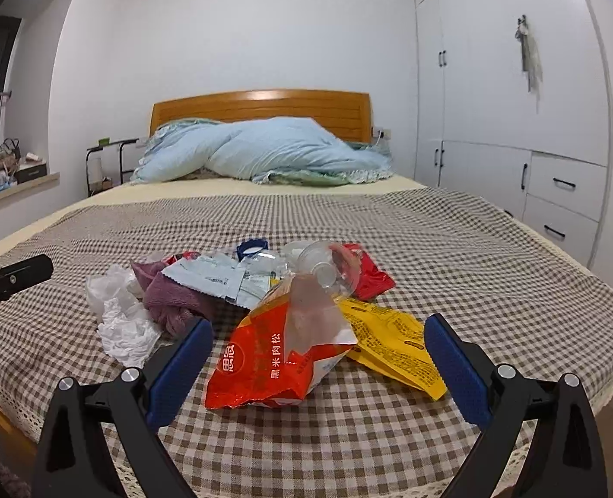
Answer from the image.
Operator: Depth reading at the spot at (x=430, y=368)?
1) 18 centimeters 2) 33 centimeters
Robot: 1)
Operator: Tell me the distance from the viewpoint to the spot at (x=257, y=325).
1) 18 centimeters 2) 10 centimeters
Robot: 1)
Operator: How far is the spot at (x=430, y=368) located from the spot at (x=376, y=255)?
1) 18 centimeters 2) 26 centimeters
Robot: 2)
Operator: What is the depth value of the spot at (x=419, y=202)?
1) 15 centimeters 2) 32 centimeters 3) 150 centimeters 4) 70 centimeters
Robot: 4)
Operator: The spot at (x=417, y=158) — depth?
1) 623 centimeters 2) 291 centimeters 3) 426 centimeters 4) 199 centimeters
Robot: 4)
Operator: Which is closer: the spot at (x=376, y=255), the spot at (x=214, y=61)?
1) the spot at (x=376, y=255) 2) the spot at (x=214, y=61)
Robot: 1)
Operator: So how far is the spot at (x=419, y=202) from the spot at (x=214, y=61)?
1) 367 centimeters 2) 197 centimeters
Robot: 2)
